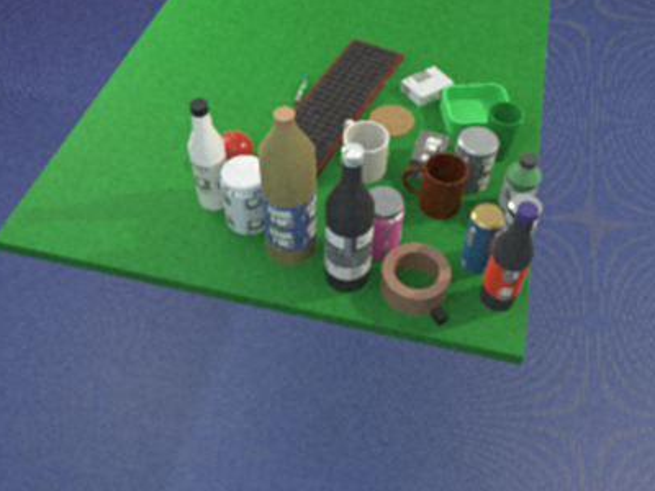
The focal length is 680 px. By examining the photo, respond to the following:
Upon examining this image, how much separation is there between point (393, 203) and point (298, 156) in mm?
199

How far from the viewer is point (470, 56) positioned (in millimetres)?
1548

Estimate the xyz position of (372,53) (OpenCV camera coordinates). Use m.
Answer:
(0.103, -0.439, 1.529)

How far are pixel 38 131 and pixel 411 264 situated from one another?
2.079 meters

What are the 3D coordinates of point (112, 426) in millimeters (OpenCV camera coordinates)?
(-612, 513, 2003)

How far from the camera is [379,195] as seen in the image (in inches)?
44.19

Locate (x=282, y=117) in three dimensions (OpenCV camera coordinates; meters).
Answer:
(-0.064, -0.183, 0.964)

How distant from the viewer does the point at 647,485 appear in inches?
74.84

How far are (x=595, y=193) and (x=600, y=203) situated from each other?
1.94 inches

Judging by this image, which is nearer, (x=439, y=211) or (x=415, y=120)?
(x=439, y=211)

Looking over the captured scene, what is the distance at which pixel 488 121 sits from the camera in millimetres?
1277

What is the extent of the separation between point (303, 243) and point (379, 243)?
0.127 metres

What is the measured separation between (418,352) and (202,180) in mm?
1158

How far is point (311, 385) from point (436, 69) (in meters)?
1.046

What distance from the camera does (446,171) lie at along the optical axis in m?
1.255

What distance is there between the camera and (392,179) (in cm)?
131.4

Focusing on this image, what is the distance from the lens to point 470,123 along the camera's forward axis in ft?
4.438

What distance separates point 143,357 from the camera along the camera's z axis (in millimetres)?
2134

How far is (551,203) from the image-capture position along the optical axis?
2.517 metres
